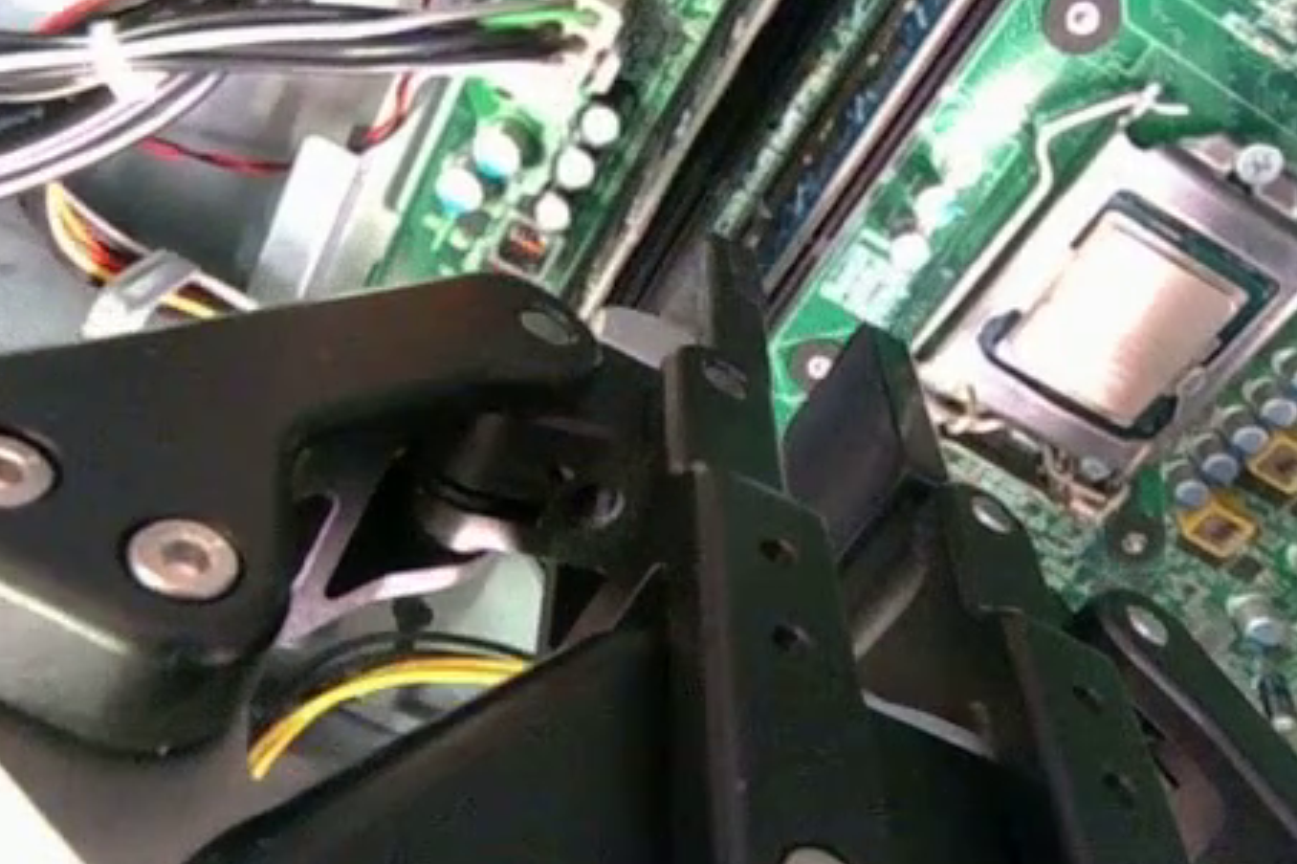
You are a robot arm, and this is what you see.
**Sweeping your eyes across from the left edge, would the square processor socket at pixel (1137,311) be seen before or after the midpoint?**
After.

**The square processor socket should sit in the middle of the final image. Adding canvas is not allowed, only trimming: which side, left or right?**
Left.

